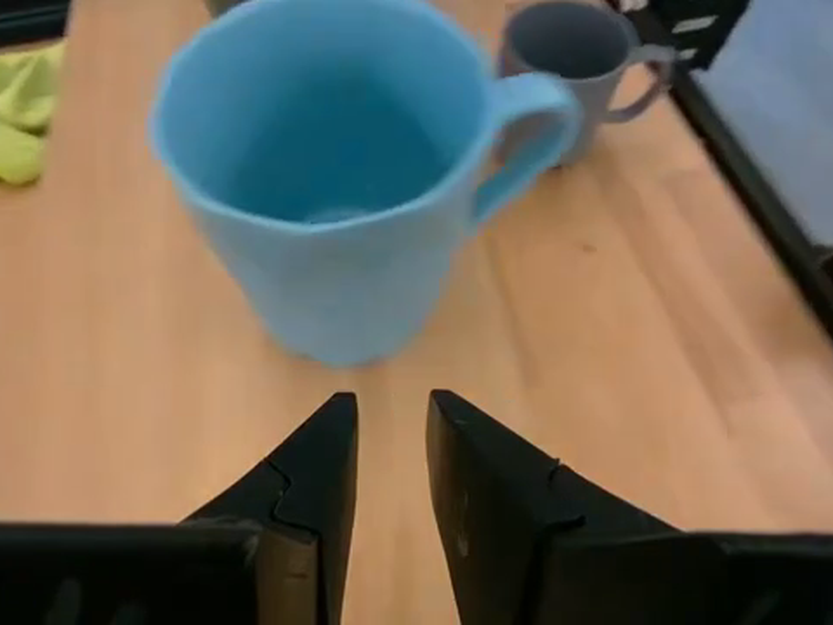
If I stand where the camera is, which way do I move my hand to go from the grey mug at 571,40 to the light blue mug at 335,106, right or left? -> left
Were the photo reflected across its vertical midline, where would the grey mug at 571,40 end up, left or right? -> left
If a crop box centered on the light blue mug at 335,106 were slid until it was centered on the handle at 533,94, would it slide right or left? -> right
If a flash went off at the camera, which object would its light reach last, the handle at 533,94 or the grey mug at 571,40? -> the grey mug
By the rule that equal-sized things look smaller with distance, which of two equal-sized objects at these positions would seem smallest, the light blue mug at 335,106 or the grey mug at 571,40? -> the grey mug
